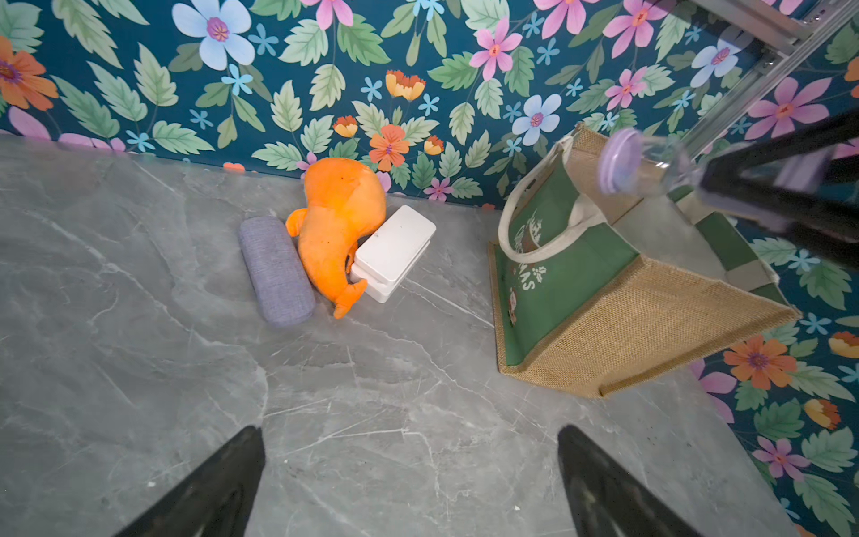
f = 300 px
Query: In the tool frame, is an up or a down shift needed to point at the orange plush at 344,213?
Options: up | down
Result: down
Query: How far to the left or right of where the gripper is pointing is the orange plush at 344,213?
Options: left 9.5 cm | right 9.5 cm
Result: left 9.5 cm
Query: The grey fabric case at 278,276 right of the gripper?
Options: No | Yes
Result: No
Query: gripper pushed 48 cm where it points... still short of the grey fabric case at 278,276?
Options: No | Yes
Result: No
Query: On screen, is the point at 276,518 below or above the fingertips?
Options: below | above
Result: below
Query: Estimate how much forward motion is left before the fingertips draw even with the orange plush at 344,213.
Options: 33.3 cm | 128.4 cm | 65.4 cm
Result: 33.3 cm
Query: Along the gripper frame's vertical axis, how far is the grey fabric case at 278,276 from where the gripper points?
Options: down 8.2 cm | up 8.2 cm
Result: down 8.2 cm
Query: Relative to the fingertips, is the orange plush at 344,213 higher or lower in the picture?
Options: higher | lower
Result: higher
